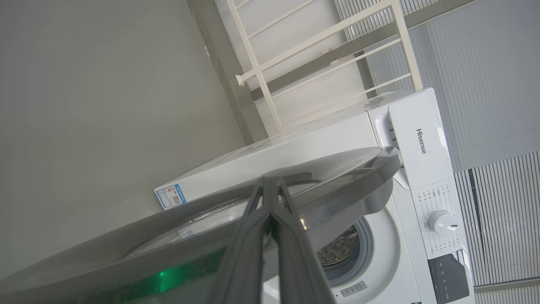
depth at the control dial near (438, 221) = 439 millimetres
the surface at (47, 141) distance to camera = 482 millimetres
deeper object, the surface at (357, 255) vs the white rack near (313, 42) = The white rack near (313, 42)
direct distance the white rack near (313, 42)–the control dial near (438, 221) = 1028 millimetres
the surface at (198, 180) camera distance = 591 millimetres
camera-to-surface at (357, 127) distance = 437 millimetres
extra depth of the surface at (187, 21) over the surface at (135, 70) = 417 millimetres
